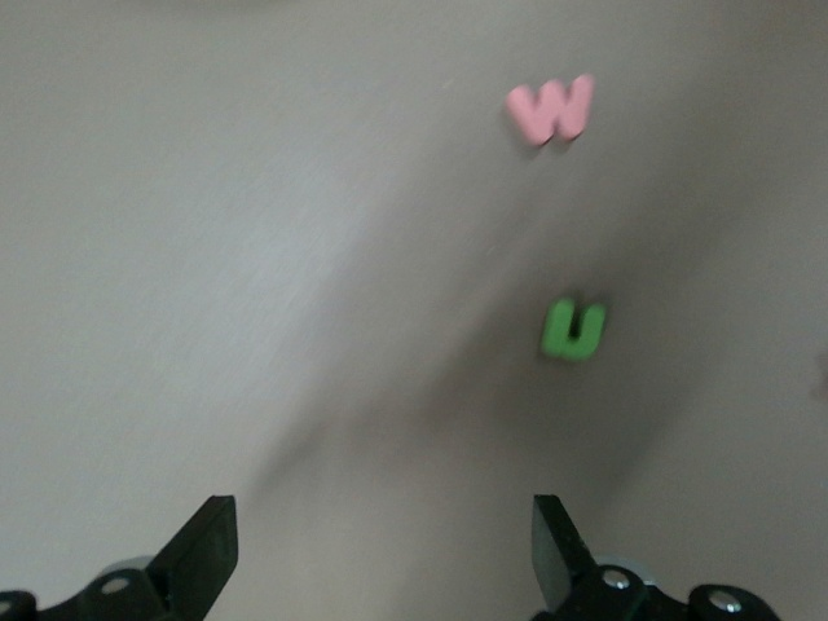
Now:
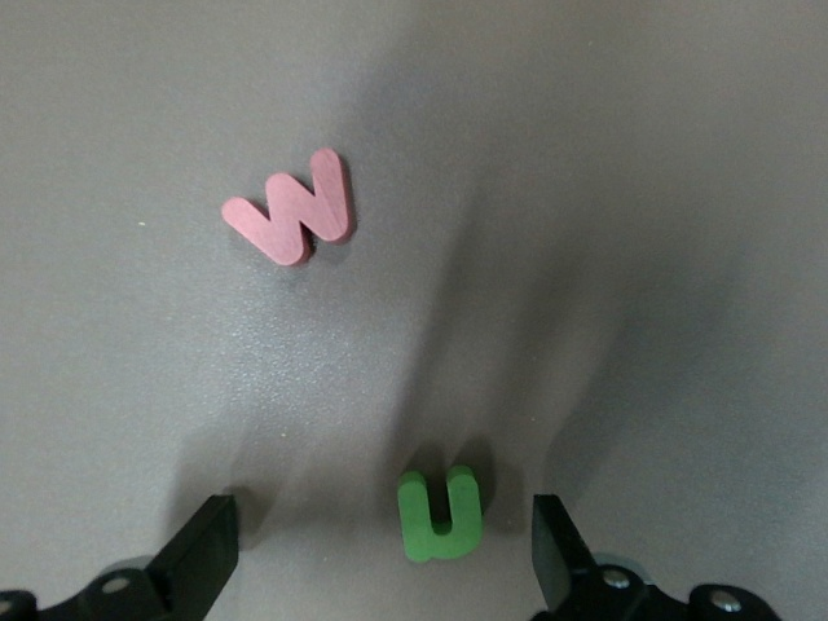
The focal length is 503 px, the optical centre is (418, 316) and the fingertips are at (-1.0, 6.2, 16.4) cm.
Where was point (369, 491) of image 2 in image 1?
[528, 305]
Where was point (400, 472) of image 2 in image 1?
[554, 298]
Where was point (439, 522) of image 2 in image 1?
[571, 334]
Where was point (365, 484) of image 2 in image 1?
[529, 299]
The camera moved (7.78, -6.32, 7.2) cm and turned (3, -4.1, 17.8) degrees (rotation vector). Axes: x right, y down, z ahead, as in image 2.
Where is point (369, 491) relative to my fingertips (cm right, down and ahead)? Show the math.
Match in image 1: (528, 305)
Lens distortion: small
Without the rotation = (528, 305) rotated by (-3, 4.1, -17.8) degrees = (561, 292)
Parallax in y = 292 - 491 = -199 px
Pixels from centre = 292 - 316 = -24 px
Depth = (focal length · move down - pixels from centre · move ahead) / parallax = (503 · (-6.32) - (-24) · 7.2) / (-199) = (-3178.96 - (-172.8)) / (-199) = -3006.16 / (-199) = 15.1 cm
Right of the camera = (x - centre x) · depth / focal length = (369 - 418) · 15.1 / 503 = -1.5 cm
Down from the camera = (y - centre y) · depth / focal length = (491 - 316) · 15.1 / 503 = 5.3 cm
From the fingertips = (right, down, depth) - fingertips = (-1.5, 5.3, 15.1) - (-1.0, 6.2, 16.4) = (-0.5, -0.9, -1.3) cm
Would the fingertips close on that exact spot? maybe
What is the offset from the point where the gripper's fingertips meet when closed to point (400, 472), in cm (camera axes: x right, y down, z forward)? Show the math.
Match in image 1: (554, 298)
Lens distortion: small
Without the rotation = (554, 298) rotated by (-3, 4.1, -17.8) degrees = (584, 277)
Parallax in y = 277 - 472 = -195 px
Pixels from centre = 277 - 316 = -39 px
Depth = (focal length · move down - pixels from centre · move ahead) / parallax = (503 · (-6.32) - (-39) · 7.2) / (-195) = (-3178.96 - (-280.8)) / (-195) = -2898.16 / (-195) = 14.9 cm
Right of the camera = (x - centre x) · depth / focal length = (400 - 418) · 14.9 / 503 = -0.5 cm
Down from the camera = (y - centre y) · depth / focal length = (472 - 316) · 14.9 / 503 = 4.6 cm
From the fingertips = (right, down, depth) - fingertips = (-0.5, 4.6, 14.9) - (-1.0, 6.2, 16.4) = (0.5, -1.6, -1.5) cm
Would the fingertips close on that exact spot? maybe
